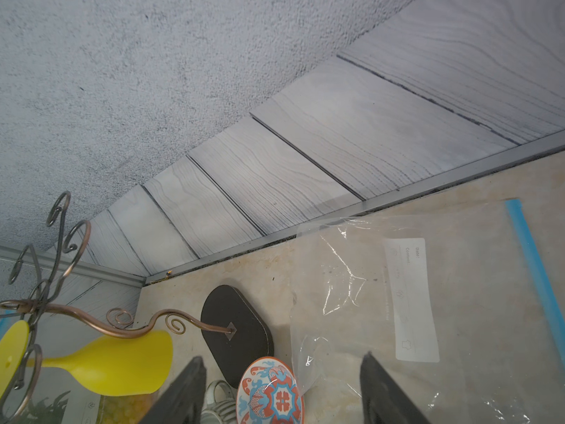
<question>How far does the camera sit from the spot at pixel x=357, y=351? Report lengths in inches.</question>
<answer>13.4 inches</answer>
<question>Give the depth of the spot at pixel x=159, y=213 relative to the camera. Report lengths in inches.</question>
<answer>19.1 inches</answer>
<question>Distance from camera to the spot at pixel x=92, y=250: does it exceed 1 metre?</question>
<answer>Nope</answer>
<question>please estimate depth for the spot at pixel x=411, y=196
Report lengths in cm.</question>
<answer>38.9 centimetres</answer>
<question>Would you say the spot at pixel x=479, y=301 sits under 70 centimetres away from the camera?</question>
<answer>Yep</answer>
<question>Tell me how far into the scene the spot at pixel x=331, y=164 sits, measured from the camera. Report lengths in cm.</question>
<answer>38.9 centimetres</answer>
